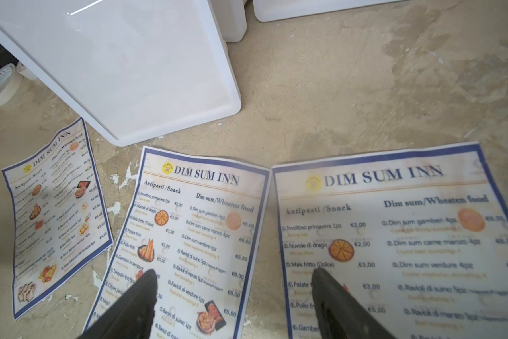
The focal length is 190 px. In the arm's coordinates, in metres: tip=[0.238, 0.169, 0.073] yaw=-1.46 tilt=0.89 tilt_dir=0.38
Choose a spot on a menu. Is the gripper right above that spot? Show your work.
Menu: at (192, 227)
Going straight down, the gripper lands at: (260, 270)
Gap right in the image ≈ -0.063 m
Gap up in the image ≈ 0.033 m
Image right, in the arm's axes = (cos(yaw), sin(yaw)) = (cos(-1.46), sin(-1.46)) = (0.111, -0.994)
Image up, in the arm's axes = (-sin(yaw), cos(yaw)) = (0.994, 0.111)
Move = gap right · image right + gap up · image up = -0.063 · (0.111, -0.994) + 0.033 · (0.994, 0.111) = (0.026, 0.066) m
Target = tip + move = (0.238, 0.169) + (0.026, 0.066) = (0.264, 0.235) m
Distance to move = √(0.026² + 0.066²) = 0.071 m
Lined up (within 0.02 m)? 0.071 ≥ 0.02, so no
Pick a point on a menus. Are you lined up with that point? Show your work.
Menus: at (397, 219)
Going straight down, the gripper lands at: (260, 270)
Gap right in the image ≈ 0.098 m
Gap up in the image ≈ 0.033 m
Image right, in the arm's axes = (cos(yaw), sin(yaw)) = (cos(-1.46), sin(-1.46)) = (0.111, -0.994)
Image up, in the arm's axes = (-sin(yaw), cos(yaw)) = (0.994, 0.111)
Move = gap right · image right + gap up · image up = 0.098 · (0.111, -0.994) + 0.033 · (0.994, 0.111) = (0.044, -0.094) m
Target = tip + move = (0.238, 0.169) + (0.044, -0.094) = (0.282, 0.075) m
Distance to move = √(0.044² + (-0.094)²) = 0.104 m
Lined up (within 0.02 m)? 0.104 ≥ 0.02, so no
